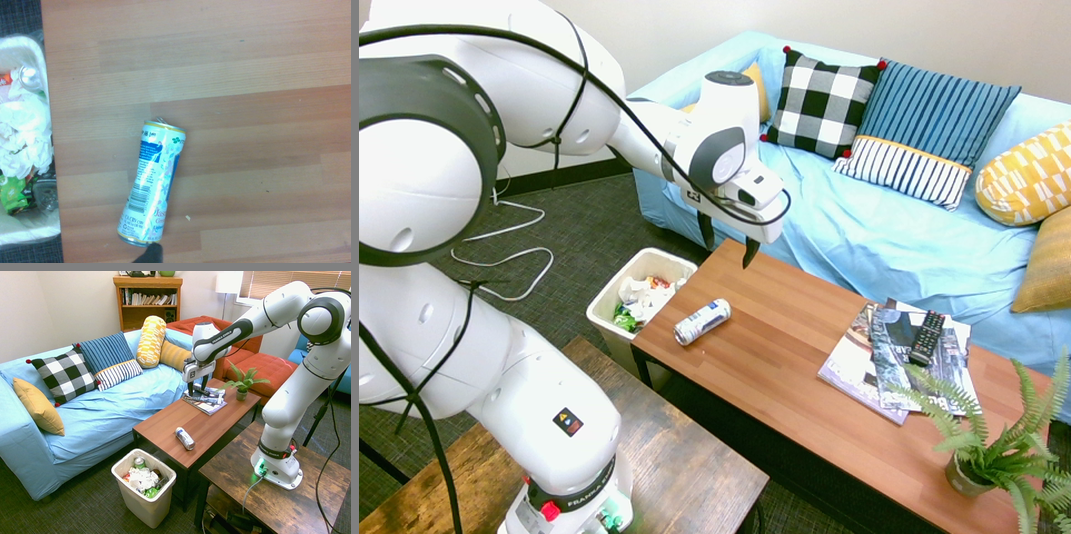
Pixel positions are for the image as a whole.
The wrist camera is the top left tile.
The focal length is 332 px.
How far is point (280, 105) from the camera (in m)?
0.426
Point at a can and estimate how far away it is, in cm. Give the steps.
Pixel: (152, 187)
Endpoints: (136, 245), (166, 122)
Apparent span = √((166 - 136)² + (245 - 122)²) = 127 px
Actual span ≈ 14.1 cm
Depth = focal length · actual span / apparent span = 332 · 14.1 / 127 = 36.9 cm
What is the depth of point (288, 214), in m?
0.422
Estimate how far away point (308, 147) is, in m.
0.424
